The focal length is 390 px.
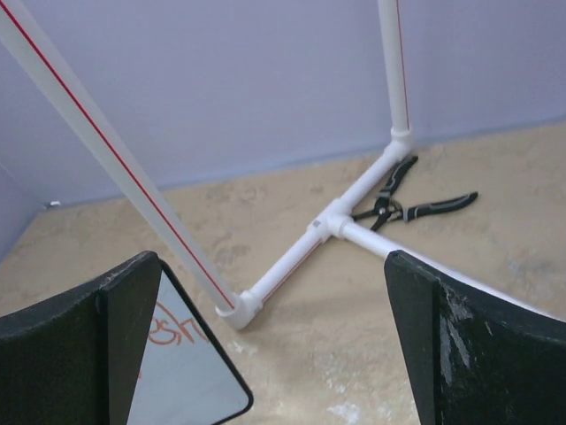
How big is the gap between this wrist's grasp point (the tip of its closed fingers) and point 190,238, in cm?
25.8

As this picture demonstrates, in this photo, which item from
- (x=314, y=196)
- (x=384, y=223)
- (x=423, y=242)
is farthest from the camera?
(x=314, y=196)

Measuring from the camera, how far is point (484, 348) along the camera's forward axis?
0.082 meters

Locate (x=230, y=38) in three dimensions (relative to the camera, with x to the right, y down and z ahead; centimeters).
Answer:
(-8.2, -27.0, 59.8)

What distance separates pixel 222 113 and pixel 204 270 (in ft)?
1.225

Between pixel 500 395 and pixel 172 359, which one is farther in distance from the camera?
pixel 172 359

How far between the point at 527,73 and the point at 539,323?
24.58 inches

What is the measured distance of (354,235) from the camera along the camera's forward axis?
521mm

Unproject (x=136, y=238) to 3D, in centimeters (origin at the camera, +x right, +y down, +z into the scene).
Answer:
(-27.3, 4.9, 70.9)

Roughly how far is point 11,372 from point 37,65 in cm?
24.9

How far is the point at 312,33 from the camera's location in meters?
0.575

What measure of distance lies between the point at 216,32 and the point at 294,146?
23.7 cm

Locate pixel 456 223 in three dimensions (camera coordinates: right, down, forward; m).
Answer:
(0.229, 0.015, 0.508)

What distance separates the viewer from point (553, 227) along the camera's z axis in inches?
18.14

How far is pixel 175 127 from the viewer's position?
0.731 m

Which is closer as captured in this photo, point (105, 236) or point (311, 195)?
point (311, 195)

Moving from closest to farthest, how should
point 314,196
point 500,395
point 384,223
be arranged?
point 500,395 → point 384,223 → point 314,196

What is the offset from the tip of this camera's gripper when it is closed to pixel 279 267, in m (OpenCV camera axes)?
(-0.001, 0.046, 0.370)

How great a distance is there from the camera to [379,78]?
608 millimetres

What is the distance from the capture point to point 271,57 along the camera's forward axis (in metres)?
0.612

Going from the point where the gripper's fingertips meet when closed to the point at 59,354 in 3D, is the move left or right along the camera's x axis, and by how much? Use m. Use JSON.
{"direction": "left", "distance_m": 0.044}

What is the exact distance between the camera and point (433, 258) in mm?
483

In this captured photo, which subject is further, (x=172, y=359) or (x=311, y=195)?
(x=311, y=195)

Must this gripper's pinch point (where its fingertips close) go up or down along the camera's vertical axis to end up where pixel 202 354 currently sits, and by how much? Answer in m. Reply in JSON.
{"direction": "down", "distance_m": 0.109}

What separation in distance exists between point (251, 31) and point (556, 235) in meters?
0.497

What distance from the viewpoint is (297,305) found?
49.9 cm

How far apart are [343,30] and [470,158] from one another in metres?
0.269
